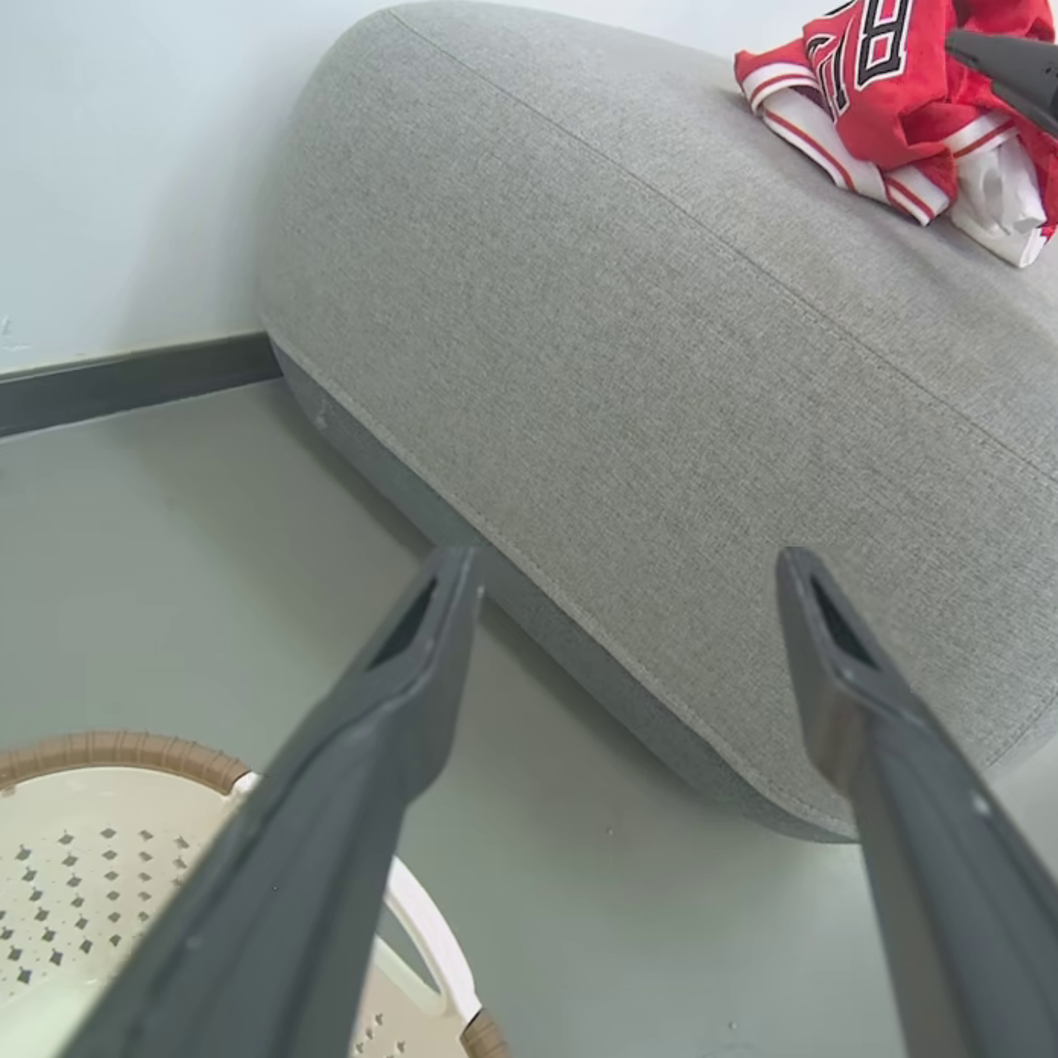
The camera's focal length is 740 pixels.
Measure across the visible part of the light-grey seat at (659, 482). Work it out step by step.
Real size ~ 30.8 cm
Edges: (568, 668), (814, 168)
Apparent size = sqrt((814 - 568)**2 + (668 - 168)**2) = 557 px
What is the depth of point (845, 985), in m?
0.48
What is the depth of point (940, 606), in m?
0.32
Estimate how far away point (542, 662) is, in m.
0.54
